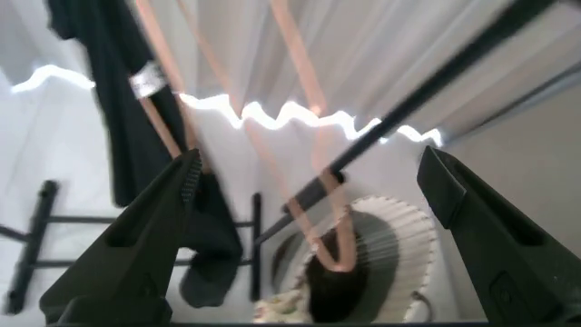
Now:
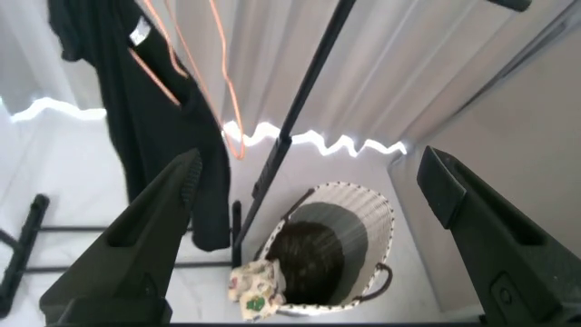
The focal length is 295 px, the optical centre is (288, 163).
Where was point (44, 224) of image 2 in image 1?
[54, 214]
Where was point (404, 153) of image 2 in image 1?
[438, 143]
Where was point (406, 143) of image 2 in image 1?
[442, 133]
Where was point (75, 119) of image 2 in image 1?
[83, 89]
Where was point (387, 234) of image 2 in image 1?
[425, 258]
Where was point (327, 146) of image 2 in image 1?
[356, 130]
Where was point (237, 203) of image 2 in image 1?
[258, 195]
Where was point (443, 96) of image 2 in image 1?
[498, 87]
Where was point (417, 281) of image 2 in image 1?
[439, 283]
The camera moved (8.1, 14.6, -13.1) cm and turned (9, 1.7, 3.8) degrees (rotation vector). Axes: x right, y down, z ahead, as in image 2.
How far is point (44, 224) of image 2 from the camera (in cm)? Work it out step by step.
In image 1: (54, 214)
Lens distortion: too large to triangulate
Depth: about 102.5 cm
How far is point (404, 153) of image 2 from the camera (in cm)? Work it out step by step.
In image 1: (438, 143)
Lens distortion: small
Without the rotation = (438, 143) rotated by (-9, -1.7, -3.8) degrees = (427, 180)
Disparity in y = 180 - 153 = 27 px
Pixels from centre = 180 - 163 = 17 px
Depth = (focal length * move down - pixels from centre * move ahead) / disparity = (295 * 14.6 - 17 * (-13.1)) / 27 = (4307 - (-222.7)) / 27 = 4529.7 / 27 = 167.8 cm
